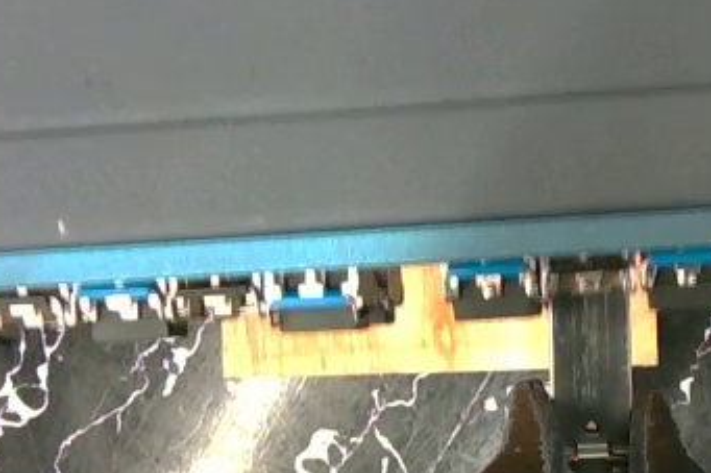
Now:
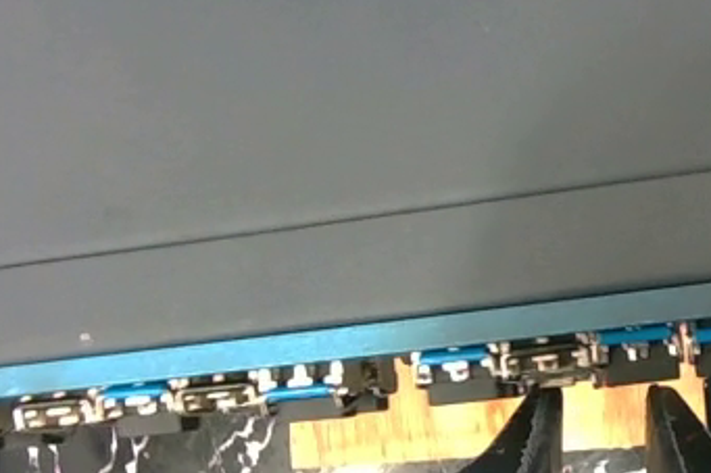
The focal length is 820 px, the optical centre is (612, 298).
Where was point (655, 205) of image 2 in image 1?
out of view
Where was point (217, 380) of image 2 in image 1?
[214, 282]
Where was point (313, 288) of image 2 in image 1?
[337, 186]
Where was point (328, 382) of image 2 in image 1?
[345, 291]
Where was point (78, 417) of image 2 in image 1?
[45, 318]
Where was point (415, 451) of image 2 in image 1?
[357, 364]
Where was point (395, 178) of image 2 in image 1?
[435, 66]
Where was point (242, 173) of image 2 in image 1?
[254, 49]
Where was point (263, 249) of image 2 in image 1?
[278, 137]
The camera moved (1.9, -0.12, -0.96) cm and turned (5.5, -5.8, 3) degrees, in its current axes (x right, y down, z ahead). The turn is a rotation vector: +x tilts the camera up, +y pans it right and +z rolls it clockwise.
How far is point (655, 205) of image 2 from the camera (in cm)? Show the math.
Same point in image 1: out of view, so can't triangulate
Estimated depth ≈ 11.8 cm
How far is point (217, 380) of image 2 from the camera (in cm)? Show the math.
Same point in image 1: (214, 282)
Lens distortion: small
With the camera's turn undone = (214, 282) rotated by (-5.5, 5.8, -3) degrees = (313, 378)
Disparity in x = 313 − 217 = 96 px
Pixels from centre = 313 − 612 = -299 px
Depth = (focal length × move right − pixels from centre × move ahead) ÷ disparity = (820 × 1.9 − (-299) × (-0.96)) ÷ 96 = (1558 − 287.04) ÷ 96 = 1270.96 ÷ 96 = 13.2 cm
